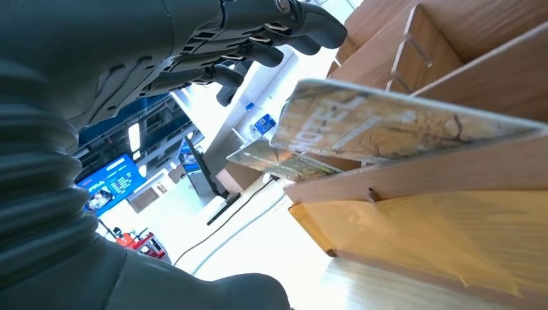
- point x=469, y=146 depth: 7.2cm
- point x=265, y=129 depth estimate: 85.3cm
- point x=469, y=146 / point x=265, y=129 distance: 78.9cm
